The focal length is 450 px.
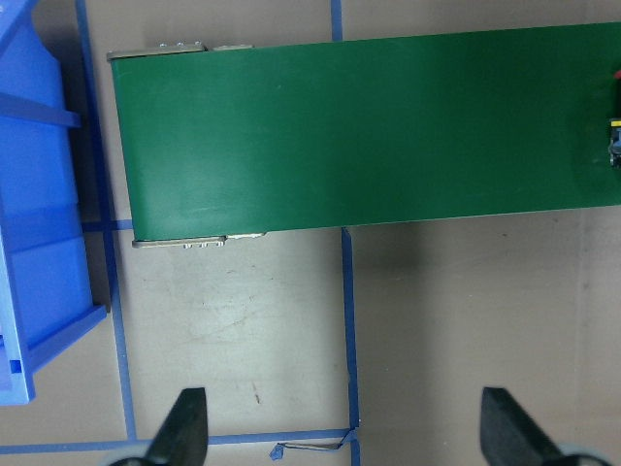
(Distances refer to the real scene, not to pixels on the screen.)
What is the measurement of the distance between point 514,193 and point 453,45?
133 millimetres

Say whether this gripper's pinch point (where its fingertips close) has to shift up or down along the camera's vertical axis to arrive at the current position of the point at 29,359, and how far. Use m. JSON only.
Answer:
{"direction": "down", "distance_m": 0.036}

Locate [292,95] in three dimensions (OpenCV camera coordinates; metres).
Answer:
(-0.017, -0.114, 0.370)

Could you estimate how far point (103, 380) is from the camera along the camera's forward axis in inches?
18.69

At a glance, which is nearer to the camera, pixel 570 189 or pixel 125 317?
pixel 570 189

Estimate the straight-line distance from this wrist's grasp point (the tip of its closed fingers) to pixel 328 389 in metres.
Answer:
0.337

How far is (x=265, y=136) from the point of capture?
37.4 centimetres

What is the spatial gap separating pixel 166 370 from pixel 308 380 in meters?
0.150

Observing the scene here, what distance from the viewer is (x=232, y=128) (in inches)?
14.70

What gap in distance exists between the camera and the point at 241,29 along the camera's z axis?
42.6cm

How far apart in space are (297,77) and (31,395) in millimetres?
318

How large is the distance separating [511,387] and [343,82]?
1.190 feet

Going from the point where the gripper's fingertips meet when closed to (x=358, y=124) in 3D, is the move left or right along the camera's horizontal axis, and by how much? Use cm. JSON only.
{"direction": "right", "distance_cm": 2.5}

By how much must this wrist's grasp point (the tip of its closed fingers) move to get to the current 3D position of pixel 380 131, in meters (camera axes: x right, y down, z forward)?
(0.044, -0.143, 0.214)

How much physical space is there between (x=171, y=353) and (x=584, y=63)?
468 mm

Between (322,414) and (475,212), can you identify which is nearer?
(475,212)

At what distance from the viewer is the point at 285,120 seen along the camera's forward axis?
14.67 inches

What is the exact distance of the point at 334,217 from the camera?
1.256ft

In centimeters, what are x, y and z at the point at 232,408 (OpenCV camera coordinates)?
(-8.6, 18.5, 48.1)

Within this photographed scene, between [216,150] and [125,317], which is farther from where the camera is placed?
[125,317]

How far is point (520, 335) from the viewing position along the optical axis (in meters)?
0.473

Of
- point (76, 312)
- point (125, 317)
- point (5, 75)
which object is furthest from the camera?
point (125, 317)

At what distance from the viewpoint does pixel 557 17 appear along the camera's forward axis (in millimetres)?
427

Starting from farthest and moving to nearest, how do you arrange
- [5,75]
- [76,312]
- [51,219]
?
[76,312] > [51,219] > [5,75]

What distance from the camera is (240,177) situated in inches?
14.91

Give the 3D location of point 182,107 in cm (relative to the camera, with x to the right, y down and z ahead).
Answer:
(-10.7, -10.5, 37.0)

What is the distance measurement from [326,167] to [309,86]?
67 millimetres
